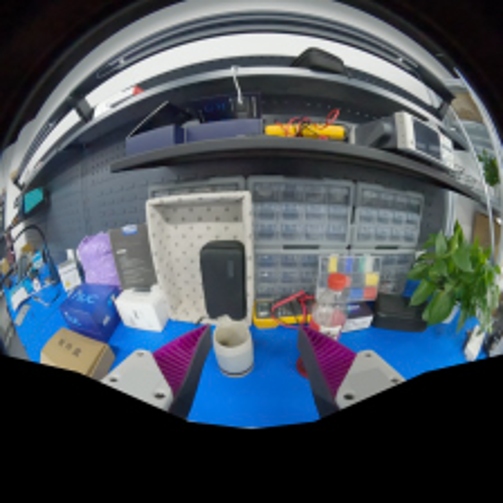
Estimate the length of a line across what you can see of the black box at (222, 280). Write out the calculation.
Actual size ≈ 13.0 cm
Endpoints: (203, 281), (244, 279)
Size in the image = √((244 - 203)² + (281 - 279)²) = 41 px
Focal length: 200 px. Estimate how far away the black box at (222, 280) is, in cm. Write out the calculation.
Distance from the camera = focal length × actual size / size in the image = 200 × 13.0 / 41 = 63.4 cm
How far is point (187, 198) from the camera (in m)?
0.511
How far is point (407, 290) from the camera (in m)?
0.712
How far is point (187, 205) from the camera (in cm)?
61.3
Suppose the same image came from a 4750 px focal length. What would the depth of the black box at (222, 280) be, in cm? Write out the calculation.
Distance from the camera = focal length × actual size / size in the image = 4750 × 13.0 / 41 = 1506.1 cm
